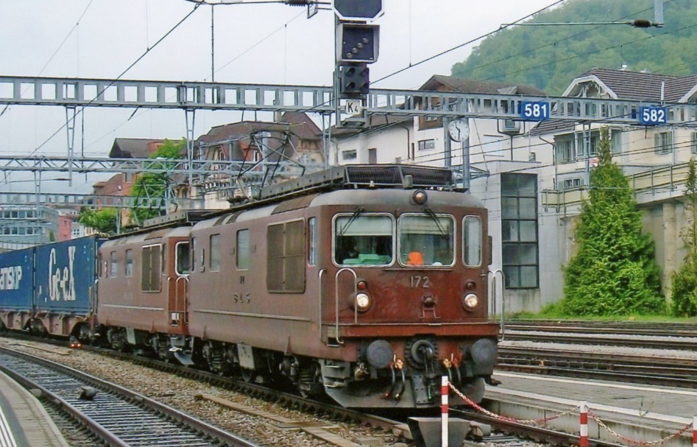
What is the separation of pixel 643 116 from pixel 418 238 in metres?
19.4

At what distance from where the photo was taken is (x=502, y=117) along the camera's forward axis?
94.7ft

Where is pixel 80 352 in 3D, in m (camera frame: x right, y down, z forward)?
(-7.54, 3.64, 30.13)

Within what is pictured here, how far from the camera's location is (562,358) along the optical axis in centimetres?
2132

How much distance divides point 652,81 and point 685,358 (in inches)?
1826

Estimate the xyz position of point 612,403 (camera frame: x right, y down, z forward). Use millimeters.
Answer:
(3425, 2336, 13964)

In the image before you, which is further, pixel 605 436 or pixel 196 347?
pixel 196 347

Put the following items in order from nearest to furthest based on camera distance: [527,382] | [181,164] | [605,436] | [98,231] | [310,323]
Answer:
[605,436]
[310,323]
[527,382]
[181,164]
[98,231]

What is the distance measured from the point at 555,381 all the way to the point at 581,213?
30.5 m

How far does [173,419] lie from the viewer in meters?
14.5

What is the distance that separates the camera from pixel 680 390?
51.8ft

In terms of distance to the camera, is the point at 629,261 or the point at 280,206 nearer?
the point at 280,206

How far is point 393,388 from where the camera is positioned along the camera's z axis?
1352 cm

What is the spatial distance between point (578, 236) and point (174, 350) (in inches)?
1095

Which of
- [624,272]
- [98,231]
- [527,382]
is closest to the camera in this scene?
[527,382]

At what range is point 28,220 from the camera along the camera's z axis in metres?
51.6

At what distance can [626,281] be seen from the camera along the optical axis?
44981 millimetres

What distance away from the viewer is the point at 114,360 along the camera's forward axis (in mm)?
26799

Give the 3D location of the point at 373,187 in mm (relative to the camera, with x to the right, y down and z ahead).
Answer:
(335, -474, 14269)

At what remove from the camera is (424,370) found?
44.9 ft

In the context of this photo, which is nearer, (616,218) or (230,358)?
(230,358)

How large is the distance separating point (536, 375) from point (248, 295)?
5.53 m

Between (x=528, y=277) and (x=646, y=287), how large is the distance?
5.21 meters
